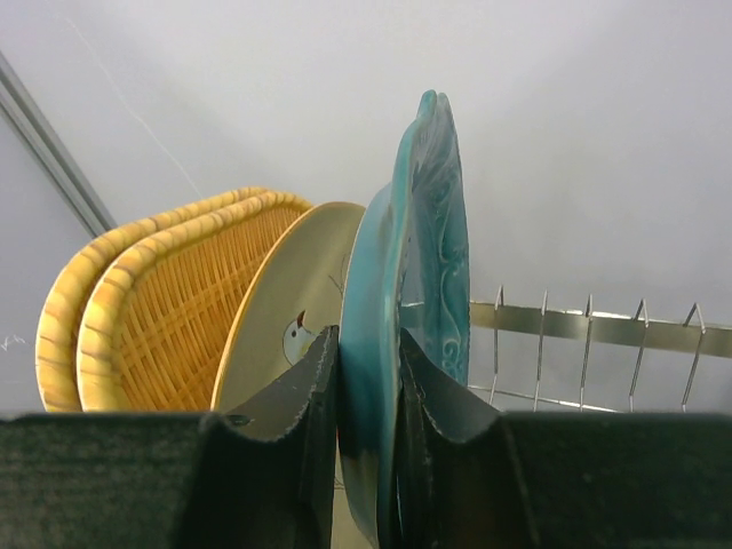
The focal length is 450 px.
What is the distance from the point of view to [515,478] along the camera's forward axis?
0.102 feet

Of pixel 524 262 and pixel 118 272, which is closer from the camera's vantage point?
pixel 118 272

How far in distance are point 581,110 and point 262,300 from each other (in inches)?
12.17

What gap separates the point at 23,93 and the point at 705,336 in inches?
29.31

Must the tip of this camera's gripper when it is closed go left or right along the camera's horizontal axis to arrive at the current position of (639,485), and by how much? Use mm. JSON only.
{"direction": "right", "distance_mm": 20}

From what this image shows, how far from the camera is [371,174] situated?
0.463 m

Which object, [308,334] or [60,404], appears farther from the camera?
[308,334]

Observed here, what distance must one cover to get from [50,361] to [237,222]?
104mm

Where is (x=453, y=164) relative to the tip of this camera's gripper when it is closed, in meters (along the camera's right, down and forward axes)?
(0.033, -0.063, 0.021)

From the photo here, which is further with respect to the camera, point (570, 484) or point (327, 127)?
point (327, 127)

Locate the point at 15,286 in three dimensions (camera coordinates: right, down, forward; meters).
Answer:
(-0.464, 0.009, 0.578)

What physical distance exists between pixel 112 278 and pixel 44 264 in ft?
1.858

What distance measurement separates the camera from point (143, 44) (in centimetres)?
45.0

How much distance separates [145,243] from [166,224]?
27 millimetres

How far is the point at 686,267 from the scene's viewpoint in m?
0.414

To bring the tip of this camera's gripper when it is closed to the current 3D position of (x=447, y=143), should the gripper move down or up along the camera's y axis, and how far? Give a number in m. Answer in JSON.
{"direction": "up", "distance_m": 0.068}

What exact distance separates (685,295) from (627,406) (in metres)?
0.205

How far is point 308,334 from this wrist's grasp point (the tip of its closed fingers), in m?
0.088

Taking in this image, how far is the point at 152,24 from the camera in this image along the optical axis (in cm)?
43.3

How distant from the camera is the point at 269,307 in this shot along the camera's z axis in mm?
196

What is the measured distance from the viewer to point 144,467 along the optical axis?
32 mm

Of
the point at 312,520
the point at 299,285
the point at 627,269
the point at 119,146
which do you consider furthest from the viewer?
the point at 119,146

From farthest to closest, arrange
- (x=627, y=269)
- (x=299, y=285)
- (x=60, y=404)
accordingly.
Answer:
(x=627, y=269)
(x=299, y=285)
(x=60, y=404)

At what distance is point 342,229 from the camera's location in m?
0.248

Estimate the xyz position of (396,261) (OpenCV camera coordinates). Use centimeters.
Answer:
(0.6, -0.5, 11.3)

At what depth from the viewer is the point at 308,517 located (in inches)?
2.56

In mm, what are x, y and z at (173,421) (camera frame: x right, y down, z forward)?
(-15, 11, 34)
